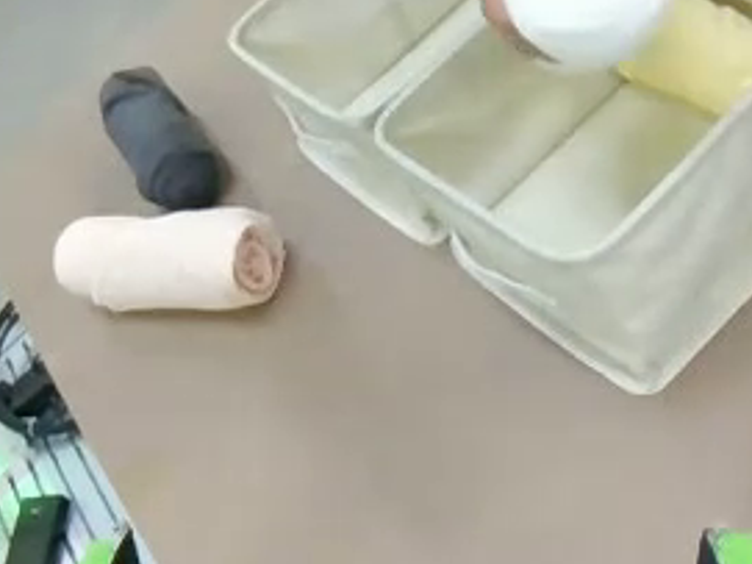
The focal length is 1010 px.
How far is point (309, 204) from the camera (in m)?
0.866
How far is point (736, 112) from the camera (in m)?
0.529
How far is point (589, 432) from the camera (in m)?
0.625
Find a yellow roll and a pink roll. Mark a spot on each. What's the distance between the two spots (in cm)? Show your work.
Yellow roll: at (708, 54), depth ≈ 66.4 cm
Pink roll: at (190, 259), depth ≈ 78.2 cm
Difference across the image ≈ 40.3 cm
Depth difference = 78.2 - 66.4 = 11.8 cm
Straight-line distance = sqrt(difference across the image^2 + depth difference^2) = sqrt(40.3^2 + 11.8^2) = 42.0 cm
